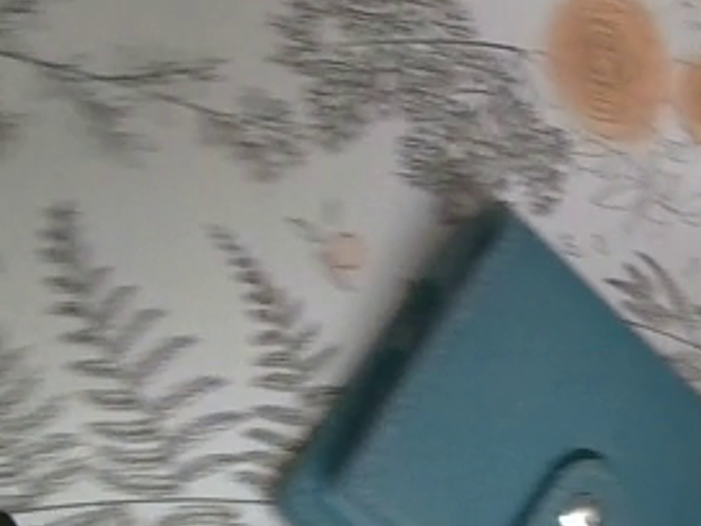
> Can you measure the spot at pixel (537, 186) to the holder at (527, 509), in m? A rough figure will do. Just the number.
0.07
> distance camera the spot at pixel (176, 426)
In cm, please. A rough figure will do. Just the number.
19
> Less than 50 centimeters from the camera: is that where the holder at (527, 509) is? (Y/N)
Y.
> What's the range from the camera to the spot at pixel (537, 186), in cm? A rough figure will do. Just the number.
24
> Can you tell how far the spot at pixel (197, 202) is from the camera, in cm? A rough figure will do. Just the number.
19
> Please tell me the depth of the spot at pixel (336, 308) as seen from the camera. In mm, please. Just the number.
208
